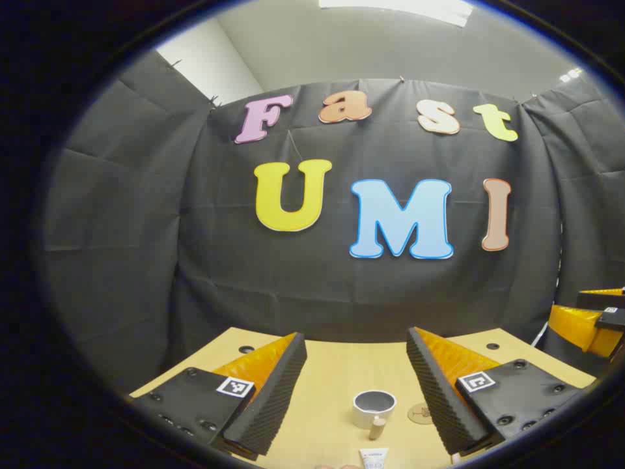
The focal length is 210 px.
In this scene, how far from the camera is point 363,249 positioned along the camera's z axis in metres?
0.570

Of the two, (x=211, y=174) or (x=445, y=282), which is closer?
(x=445, y=282)

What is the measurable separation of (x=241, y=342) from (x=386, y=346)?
1.519 feet

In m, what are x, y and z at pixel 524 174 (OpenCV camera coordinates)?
(0.746, -0.266, 0.425)

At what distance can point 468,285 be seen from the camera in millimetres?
500

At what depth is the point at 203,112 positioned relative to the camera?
724 mm

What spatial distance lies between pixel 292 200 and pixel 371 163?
273 millimetres

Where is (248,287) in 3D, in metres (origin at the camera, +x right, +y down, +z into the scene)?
(-0.225, 0.200, 0.670)

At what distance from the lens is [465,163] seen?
503mm

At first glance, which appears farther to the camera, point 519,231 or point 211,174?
point 211,174

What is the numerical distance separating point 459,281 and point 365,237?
1.117ft

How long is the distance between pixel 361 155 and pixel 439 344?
0.616m

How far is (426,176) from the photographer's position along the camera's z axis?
54.3 cm

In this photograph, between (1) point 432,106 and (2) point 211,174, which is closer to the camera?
(1) point 432,106

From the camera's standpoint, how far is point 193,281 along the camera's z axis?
73.2cm

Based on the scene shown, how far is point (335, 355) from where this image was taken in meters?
0.482

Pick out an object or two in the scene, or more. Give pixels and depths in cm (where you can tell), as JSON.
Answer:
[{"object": "white toothpaste", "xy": [373, 457]}, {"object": "white cup", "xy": [373, 408]}, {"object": "wooden desktop", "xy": [333, 390], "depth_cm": 31.7}, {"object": "round brown coaster", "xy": [419, 413]}]

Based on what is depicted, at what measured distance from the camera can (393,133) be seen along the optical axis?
1.864 feet
